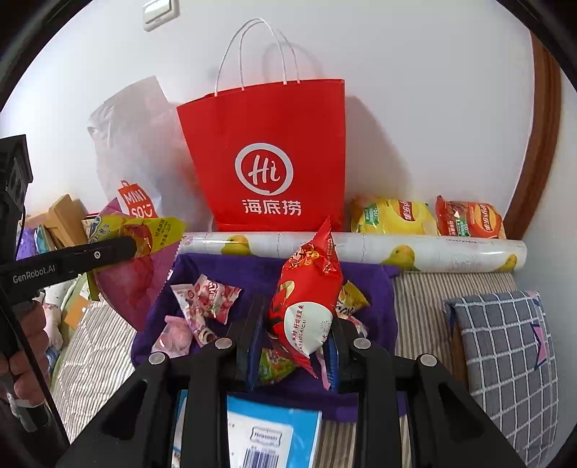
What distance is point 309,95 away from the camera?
0.215 meters

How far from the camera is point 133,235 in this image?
146mm

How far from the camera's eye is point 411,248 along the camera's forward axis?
0.290 m

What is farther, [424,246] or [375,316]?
[424,246]

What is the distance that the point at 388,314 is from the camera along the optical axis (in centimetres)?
25.5

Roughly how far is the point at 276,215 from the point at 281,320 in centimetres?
27.0

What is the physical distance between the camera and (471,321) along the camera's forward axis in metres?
0.214

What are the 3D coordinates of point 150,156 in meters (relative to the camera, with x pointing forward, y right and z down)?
(0.277, -0.224, -0.139)

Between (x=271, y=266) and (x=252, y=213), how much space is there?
0.308 ft

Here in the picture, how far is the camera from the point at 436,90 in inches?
10.06

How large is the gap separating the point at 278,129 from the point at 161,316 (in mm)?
309

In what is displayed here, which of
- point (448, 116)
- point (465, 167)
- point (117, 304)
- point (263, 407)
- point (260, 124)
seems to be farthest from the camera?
point (465, 167)

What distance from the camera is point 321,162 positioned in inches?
10.85

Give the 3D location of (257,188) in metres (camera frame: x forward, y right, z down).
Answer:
(0.319, -0.053, -0.084)

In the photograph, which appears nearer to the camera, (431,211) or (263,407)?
(263,407)

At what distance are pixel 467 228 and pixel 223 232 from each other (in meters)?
0.455

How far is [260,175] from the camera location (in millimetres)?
302
